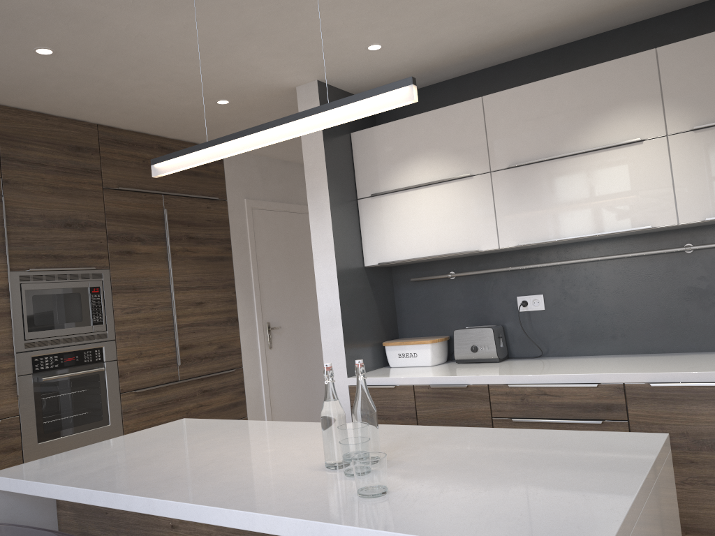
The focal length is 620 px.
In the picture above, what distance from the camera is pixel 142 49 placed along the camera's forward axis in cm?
282

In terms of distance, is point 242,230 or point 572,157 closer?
point 572,157

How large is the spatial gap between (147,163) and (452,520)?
3503mm

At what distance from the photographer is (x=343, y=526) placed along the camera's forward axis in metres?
1.18

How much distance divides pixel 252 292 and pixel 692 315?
3.01 meters

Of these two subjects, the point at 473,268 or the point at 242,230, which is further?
the point at 242,230

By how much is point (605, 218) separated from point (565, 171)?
0.96ft

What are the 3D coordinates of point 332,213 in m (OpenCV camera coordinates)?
(-0.14, -0.30, 3.40)

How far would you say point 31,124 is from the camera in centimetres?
344

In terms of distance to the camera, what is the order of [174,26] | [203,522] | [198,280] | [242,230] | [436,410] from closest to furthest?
[203,522] → [174,26] → [436,410] → [198,280] → [242,230]

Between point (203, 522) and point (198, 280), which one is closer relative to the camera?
point (203, 522)

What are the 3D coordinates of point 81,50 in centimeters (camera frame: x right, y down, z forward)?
(-123, -97, 276)

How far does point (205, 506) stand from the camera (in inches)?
54.7

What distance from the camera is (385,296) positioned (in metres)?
3.78

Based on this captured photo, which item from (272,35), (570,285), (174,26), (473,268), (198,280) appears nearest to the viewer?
(174,26)

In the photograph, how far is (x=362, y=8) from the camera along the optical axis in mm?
2637

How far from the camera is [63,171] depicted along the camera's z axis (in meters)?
3.56

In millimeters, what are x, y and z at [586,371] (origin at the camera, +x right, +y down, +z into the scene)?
(1012, 457, 2732)

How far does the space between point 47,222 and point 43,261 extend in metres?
0.22

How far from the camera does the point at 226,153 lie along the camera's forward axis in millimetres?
1883

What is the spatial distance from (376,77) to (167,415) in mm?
2470

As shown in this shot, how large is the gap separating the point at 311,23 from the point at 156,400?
250 cm

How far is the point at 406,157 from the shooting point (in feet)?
11.3
